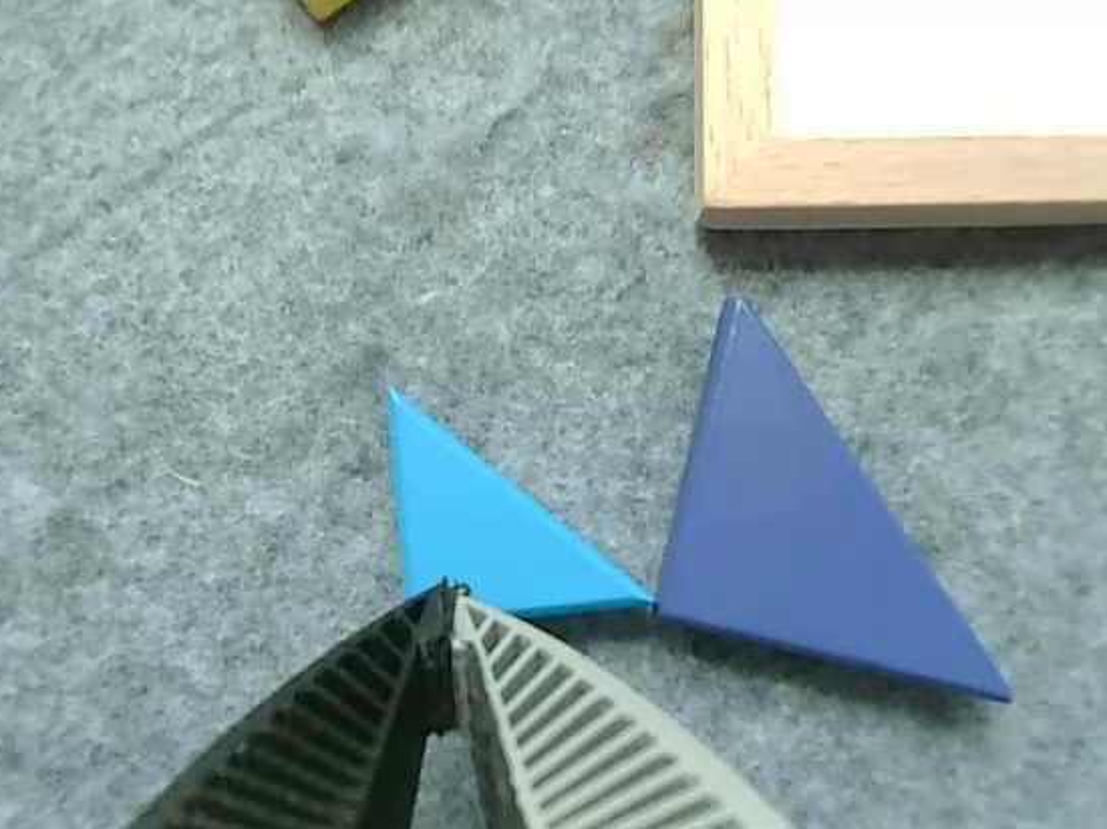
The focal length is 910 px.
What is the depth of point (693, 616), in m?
0.123
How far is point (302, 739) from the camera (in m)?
0.095
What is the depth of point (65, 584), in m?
0.139
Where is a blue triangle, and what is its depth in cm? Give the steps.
Position in the image: (789, 554)
Edge pixels: (686, 621), (877, 493)
Apparent span = √((877 - 686)² + (621 - 493)²) = 230 px
Actual span ≈ 3.1 cm
Depth = focal length × actual span / apparent span = 910 × 3.1 / 230 = 12.3 cm
